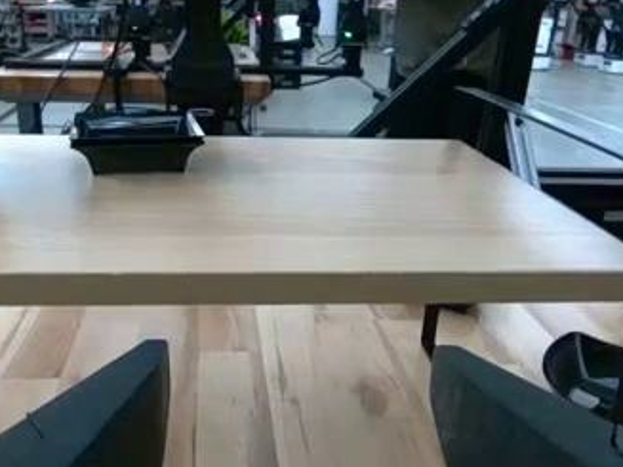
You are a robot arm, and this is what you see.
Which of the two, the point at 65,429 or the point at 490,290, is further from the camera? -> The point at 490,290
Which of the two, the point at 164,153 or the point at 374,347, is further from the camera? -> The point at 374,347
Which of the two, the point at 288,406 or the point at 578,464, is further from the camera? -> The point at 288,406
